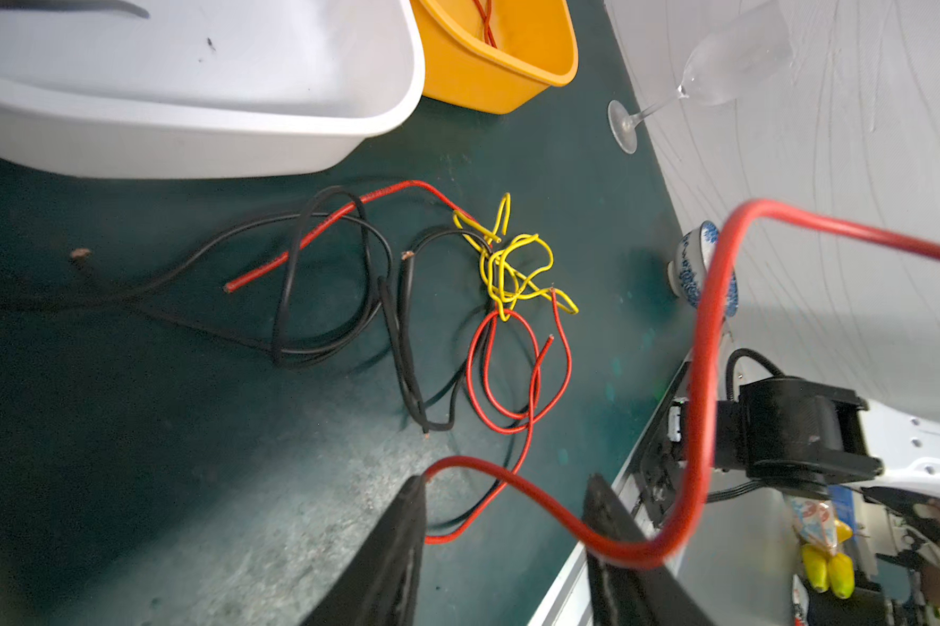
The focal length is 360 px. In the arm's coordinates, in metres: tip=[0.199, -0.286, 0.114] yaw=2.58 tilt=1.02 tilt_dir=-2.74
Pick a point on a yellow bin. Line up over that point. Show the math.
Yellow bin: at (475, 76)
Spot straight below the gripper: (500, 501)
Gap right in the image ≈ 0.036 m (measured parallel to the ground, though from here the point appears left of the landing spot)
Gap up in the image ≈ 0.211 m
Image right, in the arm's axes = (cos(yaw), sin(yaw)) = (cos(2.58), sin(2.58)) = (-0.846, 0.533)
Image up, in the arm's axes = (-sin(yaw), cos(yaw)) = (-0.533, -0.846)
Move = gap right × image right + gap up × image up = 0.036 × (-0.846, 0.533) + 0.211 × (-0.533, -0.846) = (-0.143, -0.159) m
New position = tip + move = (0.199, -0.286) + (-0.143, -0.159) = (0.056, -0.445) m
Length of the move = √((-0.143)² + (-0.159)²) = 0.214 m
Already lined up (within 0.02 m)? 0.214 ≥ 0.02, so no
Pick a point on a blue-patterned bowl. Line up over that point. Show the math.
Blue-patterned bowl: at (688, 271)
Spot straight below the gripper: (500, 501)
Gap right in the image ≈ 0.370 m
Gap up in the image ≈ 0.177 m
Image right, in the arm's axes = (cos(yaw), sin(yaw)) = (cos(2.58), sin(2.58)) = (-0.846, 0.533)
Image up, in the arm's axes = (-sin(yaw), cos(yaw)) = (-0.533, -0.846)
Move = gap right × image right + gap up × image up = 0.370 × (-0.846, 0.533) + 0.177 × (-0.533, -0.846) = (-0.407, 0.047) m
New position = tip + move = (0.199, -0.286) + (-0.407, 0.047) = (-0.208, -0.239) m
Length of the move = √((-0.407)² + 0.047²) = 0.410 m
Already lined up (within 0.02 m)? 0.410 ≥ 0.02, so no
